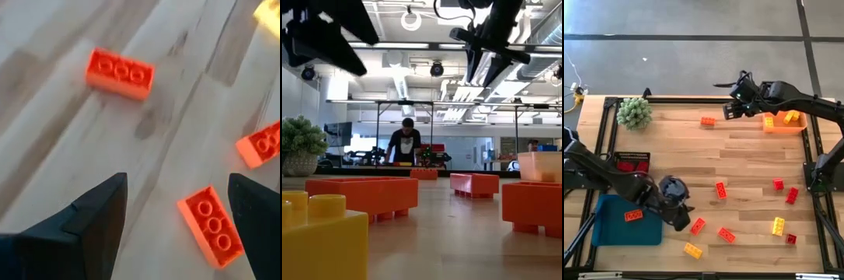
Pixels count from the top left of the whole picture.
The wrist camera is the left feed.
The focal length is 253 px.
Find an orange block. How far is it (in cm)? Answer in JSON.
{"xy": [211, 225], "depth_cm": 22.2}
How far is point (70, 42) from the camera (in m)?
0.268
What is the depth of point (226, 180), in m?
0.259
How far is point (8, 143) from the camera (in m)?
0.219
